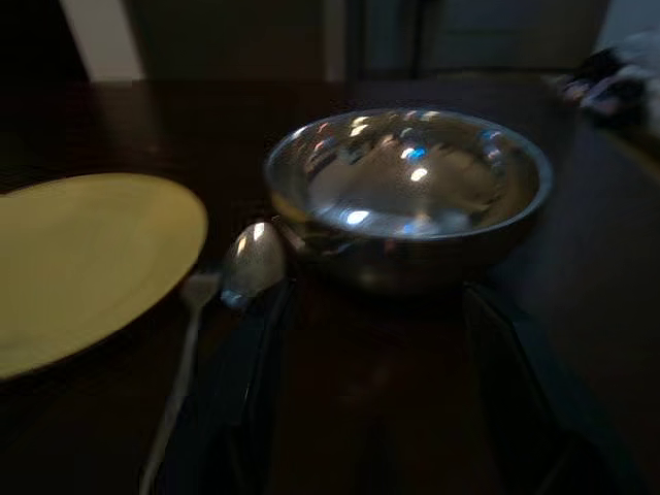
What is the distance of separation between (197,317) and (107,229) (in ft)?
0.396

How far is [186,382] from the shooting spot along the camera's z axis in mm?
190

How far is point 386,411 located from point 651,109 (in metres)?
1.310

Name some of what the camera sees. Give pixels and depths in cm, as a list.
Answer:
- steel bowl [408,191]: 28.2 cm

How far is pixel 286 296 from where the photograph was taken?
3.89 inches

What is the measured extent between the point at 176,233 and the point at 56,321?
0.085 metres

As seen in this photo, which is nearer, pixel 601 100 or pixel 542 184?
pixel 542 184

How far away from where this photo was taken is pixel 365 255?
0.612 feet

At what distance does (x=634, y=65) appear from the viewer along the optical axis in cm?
115.0

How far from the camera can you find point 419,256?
180 millimetres

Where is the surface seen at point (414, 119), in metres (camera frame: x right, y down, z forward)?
(0.060, -0.086, 0.292)

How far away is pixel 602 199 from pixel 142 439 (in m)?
0.335

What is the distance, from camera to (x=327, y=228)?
19.0cm

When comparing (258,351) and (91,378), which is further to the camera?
(91,378)

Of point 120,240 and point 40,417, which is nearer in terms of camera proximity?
point 40,417

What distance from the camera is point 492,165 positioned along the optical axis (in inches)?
10.35

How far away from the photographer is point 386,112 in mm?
294

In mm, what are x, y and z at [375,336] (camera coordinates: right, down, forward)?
(24, 48, 213)
